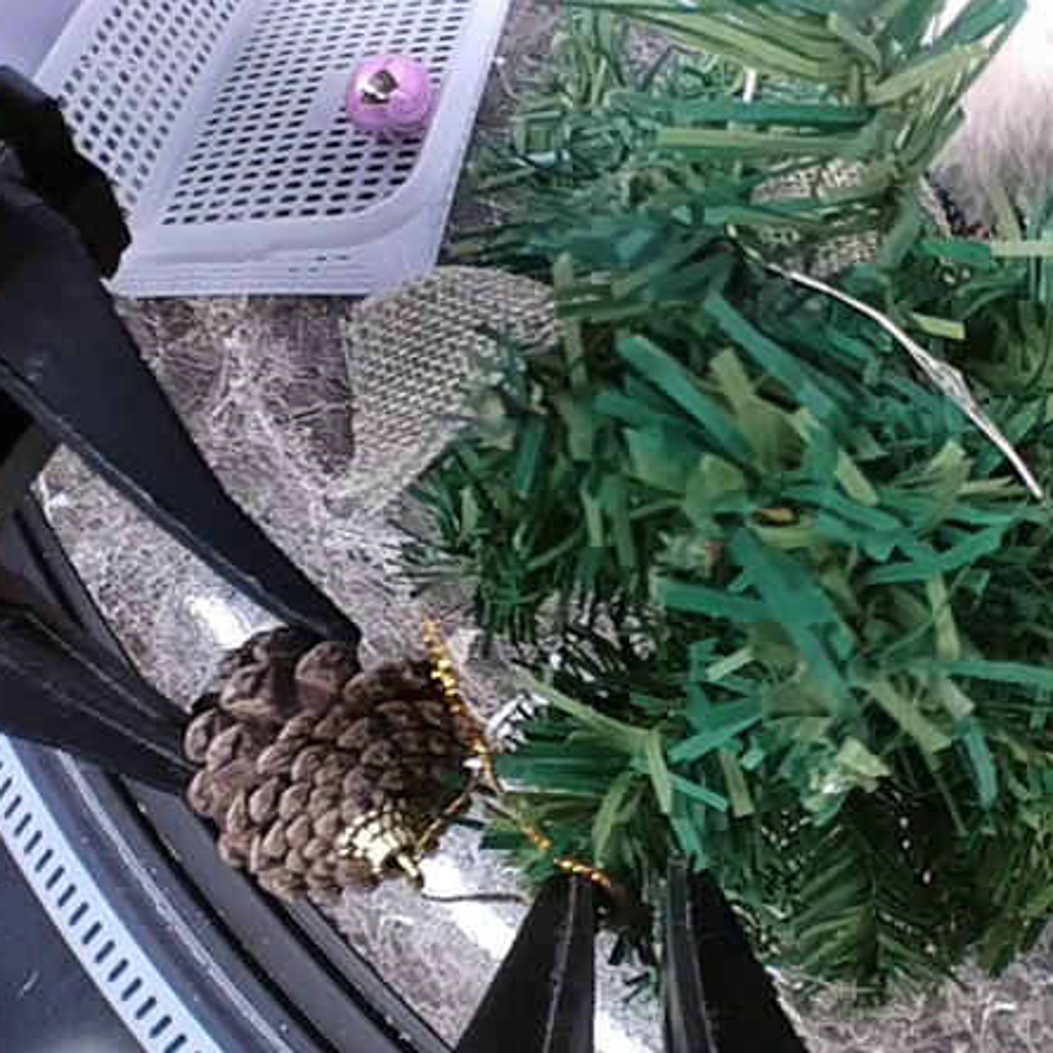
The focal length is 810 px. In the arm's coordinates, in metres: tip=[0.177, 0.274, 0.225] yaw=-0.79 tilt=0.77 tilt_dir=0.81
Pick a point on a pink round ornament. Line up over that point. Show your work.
Pink round ornament: at (389, 100)
Spot straight below the gripper: (647, 805)
Gap right in the image ≈ -0.127 m
Gap up in the image ≈ 0.325 m
Image right, in the arm's axes = (cos(yaw), sin(yaw)) = (cos(-0.79), sin(-0.79)) = (0.704, -0.710)
Image up, in the arm's axes = (-sin(yaw), cos(yaw)) = (0.710, 0.704)
Move = gap right × image right + gap up × image up = -0.127 × (0.704, -0.710) + 0.325 × (0.710, 0.704) = (0.141, 0.319) m
Goal = tip + move = (0.177, 0.274) + (0.141, 0.319) = (0.318, 0.593) m
Length of the move = √(0.141² + 0.319²) = 0.349 m
Lined up to begin with (within 0.02 m)? 0.349 ≥ 0.02, so no
